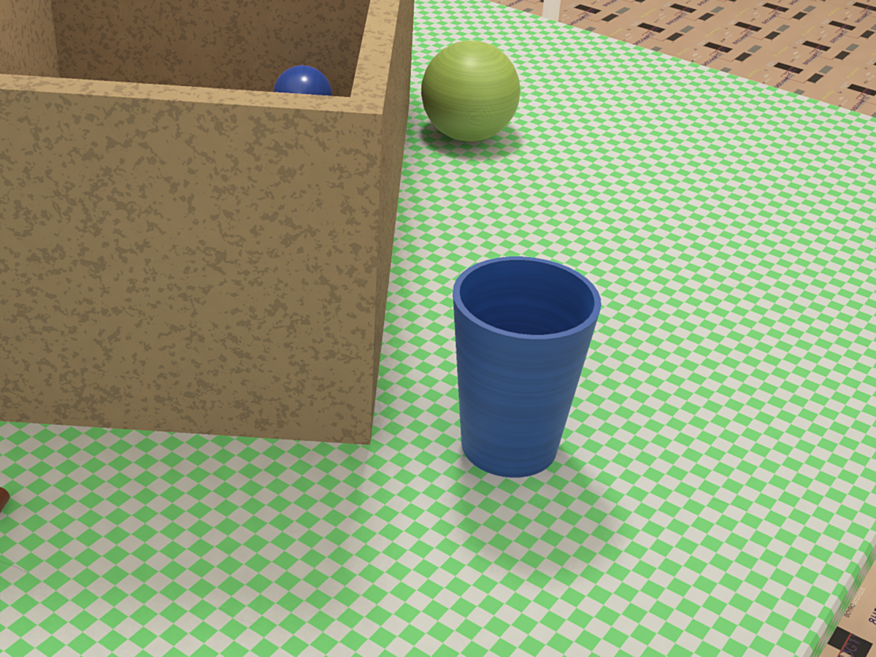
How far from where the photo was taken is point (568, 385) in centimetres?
54.9

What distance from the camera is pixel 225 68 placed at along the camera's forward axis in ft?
2.877

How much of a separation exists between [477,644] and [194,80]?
0.523 metres

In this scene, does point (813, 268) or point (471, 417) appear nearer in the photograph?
point (471, 417)

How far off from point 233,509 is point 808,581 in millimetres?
250

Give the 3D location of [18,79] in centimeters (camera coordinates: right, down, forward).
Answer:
(-16.7, -9.9, 49.9)

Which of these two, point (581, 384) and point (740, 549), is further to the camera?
point (581, 384)

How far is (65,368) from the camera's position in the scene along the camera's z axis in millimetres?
570

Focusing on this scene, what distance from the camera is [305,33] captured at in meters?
0.860

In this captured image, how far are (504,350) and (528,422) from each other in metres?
0.044

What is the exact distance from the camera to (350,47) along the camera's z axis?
0.865m

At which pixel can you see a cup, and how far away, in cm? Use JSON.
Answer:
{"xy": [519, 369], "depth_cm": 53.2}

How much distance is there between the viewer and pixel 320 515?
1.804 feet

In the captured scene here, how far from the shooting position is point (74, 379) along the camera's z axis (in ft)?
1.881

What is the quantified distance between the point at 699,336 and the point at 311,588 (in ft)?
0.902

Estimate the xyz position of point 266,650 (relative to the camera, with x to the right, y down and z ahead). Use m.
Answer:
(-0.067, 0.125, 0.487)

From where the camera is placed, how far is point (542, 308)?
22.85 inches
